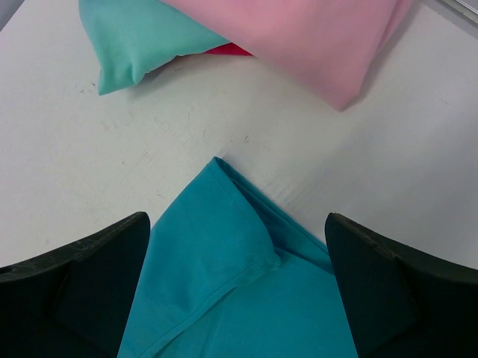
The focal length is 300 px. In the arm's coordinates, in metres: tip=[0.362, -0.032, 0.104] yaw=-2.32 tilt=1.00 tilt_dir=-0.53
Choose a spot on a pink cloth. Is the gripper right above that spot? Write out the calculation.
Pink cloth: at (324, 41)
Spot straight below the gripper: (273, 211)
Offset right in the image ~ 0.046 m
Offset up in the image ~ 0.116 m
Image right, in the arm's axes = (cos(yaw), sin(yaw)) = (cos(-2.32), sin(-2.32)) = (-0.681, -0.732)
Image up, in the arm's axes = (-sin(yaw), cos(yaw)) = (0.732, -0.681)
Move = offset right * image right + offset up * image up = 0.046 * (-0.681, -0.732) + 0.116 * (0.732, -0.681) = (0.054, -0.113) m
Target = tip + move = (0.362, -0.032) + (0.054, -0.113) = (0.416, -0.145) m
Length of the move = sqrt(0.054**2 + (-0.113)**2) = 0.125 m
Lined up (within 0.02 m)? 0.125 >= 0.02, so no
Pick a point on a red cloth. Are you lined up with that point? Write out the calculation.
Red cloth: at (229, 48)
Spot straight below the gripper: (273, 211)
Offset right in the image ~ -0.033 m
Offset up in the image ~ 0.140 m
Image right, in the arm's axes = (cos(yaw), sin(yaw)) = (cos(-2.32), sin(-2.32)) = (-0.681, -0.732)
Image up, in the arm's axes = (-sin(yaw), cos(yaw)) = (0.732, -0.681)
Move = offset right * image right + offset up * image up = -0.033 * (-0.681, -0.732) + 0.140 * (0.732, -0.681) = (0.125, -0.071) m
Target = tip + move = (0.362, -0.032) + (0.125, -0.071) = (0.487, -0.103) m
Length of the move = sqrt(0.125**2 + (-0.071)**2) = 0.144 m
Lined up (within 0.02 m)? 0.144 >= 0.02, so no
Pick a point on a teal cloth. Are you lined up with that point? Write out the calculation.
Teal cloth: at (237, 283)
Spot straight below the gripper: (273, 211)
Offset right in the image ~ -0.031 m
Offset up in the image ~ -0.063 m
Image right, in the arm's axes = (cos(yaw), sin(yaw)) = (cos(-2.32), sin(-2.32)) = (-0.681, -0.732)
Image up, in the arm's axes = (-sin(yaw), cos(yaw)) = (0.732, -0.681)
Move = offset right * image right + offset up * image up = -0.031 * (-0.681, -0.732) + (-0.063) * (0.732, -0.681) = (-0.025, 0.066) m
Target = tip + move = (0.362, -0.032) + (-0.025, 0.066) = (0.337, 0.034) m
Length of the move = sqrt((-0.025)**2 + 0.066**2) = 0.071 m
Lined up (within 0.02 m)? 0.071 >= 0.02, so no
